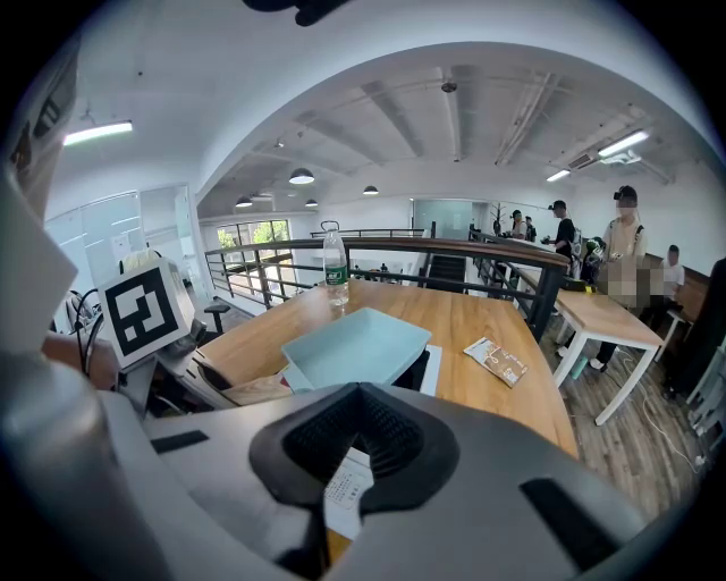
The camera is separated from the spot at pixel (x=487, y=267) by 272.5 cm.
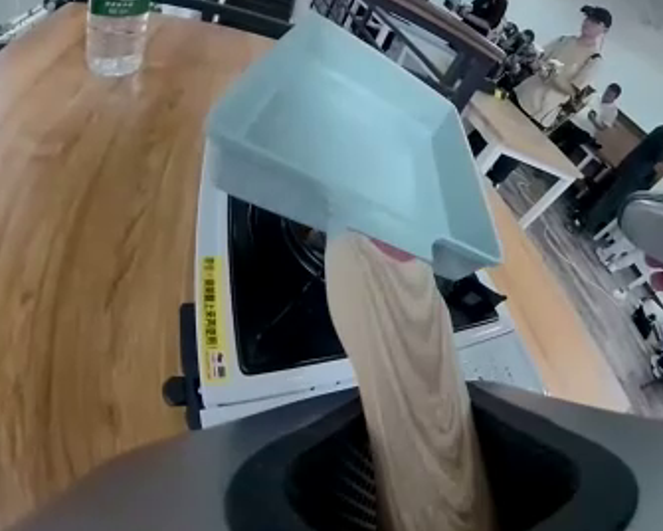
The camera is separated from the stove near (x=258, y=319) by 18.0 cm.
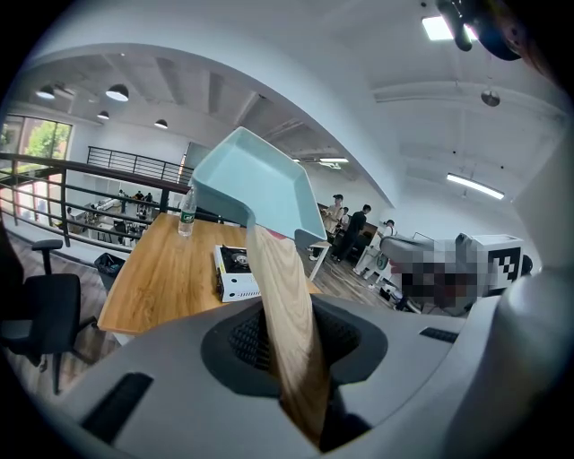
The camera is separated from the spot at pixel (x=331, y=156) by 435.6 cm.
